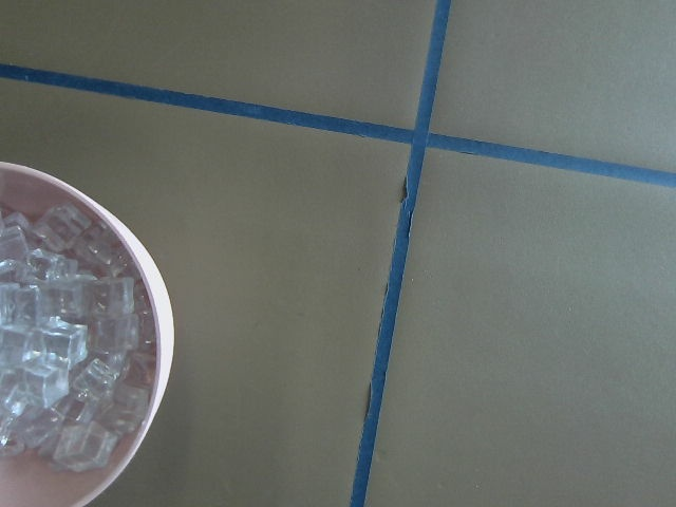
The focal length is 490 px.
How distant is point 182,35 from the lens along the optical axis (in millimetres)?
354

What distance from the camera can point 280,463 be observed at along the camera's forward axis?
0.355 m

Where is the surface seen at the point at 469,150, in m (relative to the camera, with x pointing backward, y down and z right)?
(-0.351, -0.073, 0.093)

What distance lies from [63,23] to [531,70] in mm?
341

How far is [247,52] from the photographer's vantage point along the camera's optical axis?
353 mm

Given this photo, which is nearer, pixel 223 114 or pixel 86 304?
pixel 86 304

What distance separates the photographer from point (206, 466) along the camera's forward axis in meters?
0.356

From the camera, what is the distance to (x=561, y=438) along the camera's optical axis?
35.2 cm

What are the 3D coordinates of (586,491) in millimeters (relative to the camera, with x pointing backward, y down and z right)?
(-352, 174, 179)

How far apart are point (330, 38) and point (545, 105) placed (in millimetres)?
162

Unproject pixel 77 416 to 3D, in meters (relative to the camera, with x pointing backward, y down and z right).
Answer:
(-0.301, 0.102, -0.161)

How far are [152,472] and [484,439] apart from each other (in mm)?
242

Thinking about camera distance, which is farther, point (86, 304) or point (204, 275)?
point (204, 275)

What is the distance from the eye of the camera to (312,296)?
354 mm

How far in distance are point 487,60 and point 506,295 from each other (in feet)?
0.554

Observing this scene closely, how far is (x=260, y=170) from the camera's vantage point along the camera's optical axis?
353 millimetres

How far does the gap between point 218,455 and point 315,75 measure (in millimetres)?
285

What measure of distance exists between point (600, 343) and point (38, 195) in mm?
390

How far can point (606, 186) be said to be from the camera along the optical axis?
35.0 centimetres

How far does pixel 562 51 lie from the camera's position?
34.9cm
